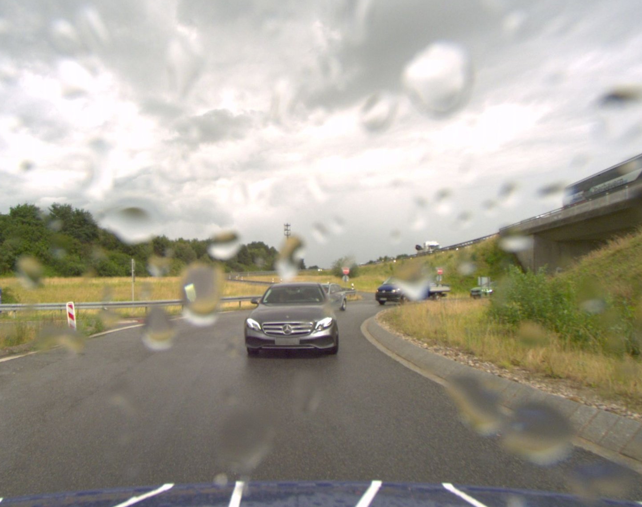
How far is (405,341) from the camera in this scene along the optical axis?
30.5 ft

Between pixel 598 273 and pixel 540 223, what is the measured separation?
30380mm

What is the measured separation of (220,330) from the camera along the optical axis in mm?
13013

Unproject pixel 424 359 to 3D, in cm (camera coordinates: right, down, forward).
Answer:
(165, 184, 735)

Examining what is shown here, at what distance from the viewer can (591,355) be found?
8400mm

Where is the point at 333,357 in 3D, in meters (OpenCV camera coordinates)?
(0.15, 2.10, 8.20)

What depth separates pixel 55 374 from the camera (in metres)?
6.54

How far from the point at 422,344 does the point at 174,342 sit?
20.4 feet

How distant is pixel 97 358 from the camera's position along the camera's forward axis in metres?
8.05

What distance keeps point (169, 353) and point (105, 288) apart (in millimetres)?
42242

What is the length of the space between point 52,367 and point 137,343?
311 cm

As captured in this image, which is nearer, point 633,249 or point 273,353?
point 273,353

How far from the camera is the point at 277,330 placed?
775 cm

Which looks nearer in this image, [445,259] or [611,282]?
[611,282]

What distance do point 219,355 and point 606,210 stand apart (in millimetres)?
33995

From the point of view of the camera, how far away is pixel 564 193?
45.9 meters

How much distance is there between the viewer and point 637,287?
12.1 m

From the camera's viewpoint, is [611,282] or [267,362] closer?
[267,362]

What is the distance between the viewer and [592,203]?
36.3 m

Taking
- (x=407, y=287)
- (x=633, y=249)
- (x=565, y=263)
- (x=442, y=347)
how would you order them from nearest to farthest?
(x=442, y=347) < (x=633, y=249) < (x=407, y=287) < (x=565, y=263)

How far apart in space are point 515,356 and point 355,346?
313 centimetres

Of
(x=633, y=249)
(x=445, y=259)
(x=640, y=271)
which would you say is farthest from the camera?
(x=445, y=259)

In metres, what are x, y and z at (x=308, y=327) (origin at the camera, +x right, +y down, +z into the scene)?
(-0.34, 1.40, 7.64)
